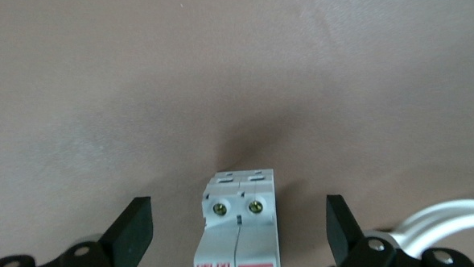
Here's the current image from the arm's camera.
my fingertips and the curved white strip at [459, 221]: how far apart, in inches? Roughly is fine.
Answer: My estimate: 5 inches.
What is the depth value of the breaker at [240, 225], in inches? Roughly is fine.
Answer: The depth is 6 inches.
